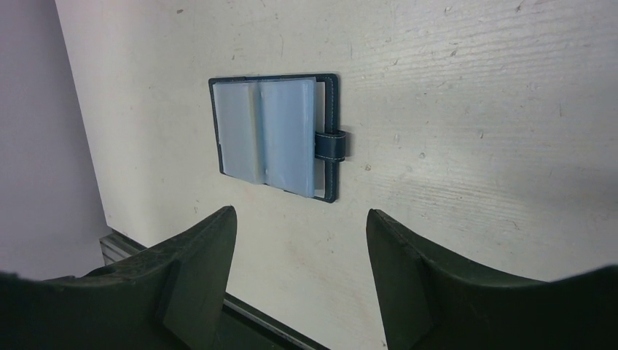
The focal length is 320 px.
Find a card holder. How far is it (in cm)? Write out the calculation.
Pixel: (280, 135)
Opposite edges: (276, 76), (280, 188)
Span in the image = √((280 − 276)² + (188 − 76)²) = 112 px
True span ≈ 9.9 cm
Depth = focal length × true span / span in the image = 320 × 9.9 / 112 = 28.3 cm
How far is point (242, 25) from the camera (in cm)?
29.2
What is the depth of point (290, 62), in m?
0.267
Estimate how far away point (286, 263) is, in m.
0.331
